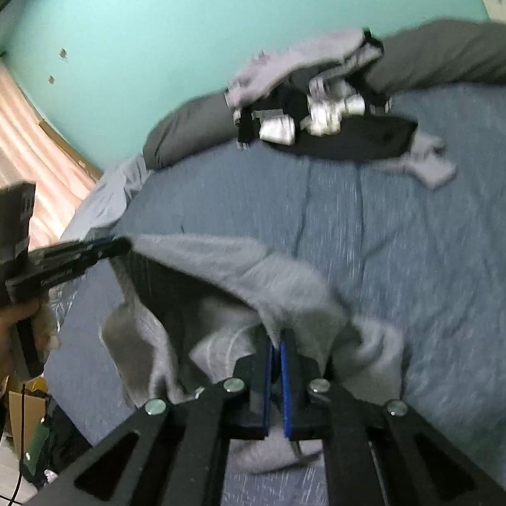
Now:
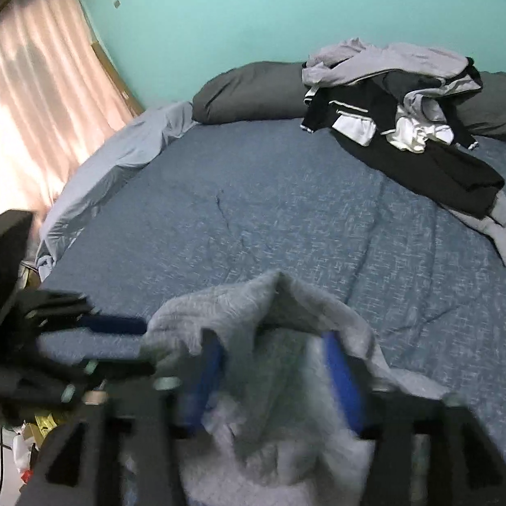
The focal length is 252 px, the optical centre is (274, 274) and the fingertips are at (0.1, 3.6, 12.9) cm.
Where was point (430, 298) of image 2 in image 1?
[364, 238]
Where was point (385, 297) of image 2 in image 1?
[325, 251]
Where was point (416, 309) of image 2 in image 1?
[353, 251]
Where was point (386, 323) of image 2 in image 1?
[330, 269]
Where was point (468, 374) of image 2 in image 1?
[421, 287]
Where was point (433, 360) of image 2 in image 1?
[382, 285]
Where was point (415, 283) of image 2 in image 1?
[348, 231]
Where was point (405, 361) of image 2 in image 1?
[355, 293]
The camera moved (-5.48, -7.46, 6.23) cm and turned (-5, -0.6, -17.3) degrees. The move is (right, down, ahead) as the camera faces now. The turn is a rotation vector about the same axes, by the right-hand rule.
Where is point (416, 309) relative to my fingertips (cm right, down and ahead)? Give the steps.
In image 1: (353, 251)
Lens distortion: too large to triangulate
Depth ≈ 28.9 cm
Right of the camera ≈ 18.5 cm
Down from the camera ≈ 4.6 cm
Offset = (right, down, depth) − fingertips = (18.5, 4.6, 28.9) − (0.1, 3.6, 12.9) = (18.4, 1.0, 16.0) cm
Between the fingers? no
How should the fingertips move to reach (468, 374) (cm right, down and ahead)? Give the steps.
In image 1: (421, 287)
Lens distortion: too large to triangulate
Depth ≈ 21.9 cm
Right of the camera ≈ 23.4 cm
Down from the camera ≈ 12.1 cm
Offset = (right, down, depth) − fingertips = (23.4, 12.1, 21.9) − (0.1, 3.6, 12.9) = (23.3, 8.5, 9.0) cm
Between the fingers? no
